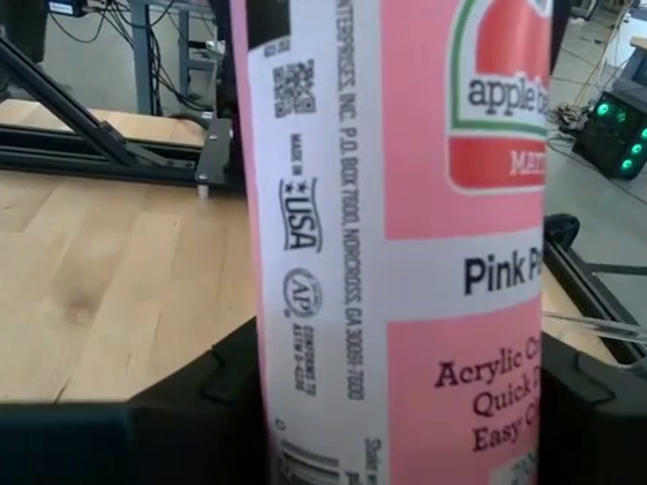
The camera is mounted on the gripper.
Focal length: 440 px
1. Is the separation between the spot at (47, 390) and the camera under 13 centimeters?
No.
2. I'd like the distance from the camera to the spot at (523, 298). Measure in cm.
6.0 centimeters.
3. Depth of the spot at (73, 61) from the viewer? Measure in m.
2.638 meters.
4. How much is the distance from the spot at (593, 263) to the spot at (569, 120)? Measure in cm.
207.5 centimeters.
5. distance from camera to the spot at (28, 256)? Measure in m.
0.404 meters.
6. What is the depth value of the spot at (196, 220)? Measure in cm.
48.5 centimeters.
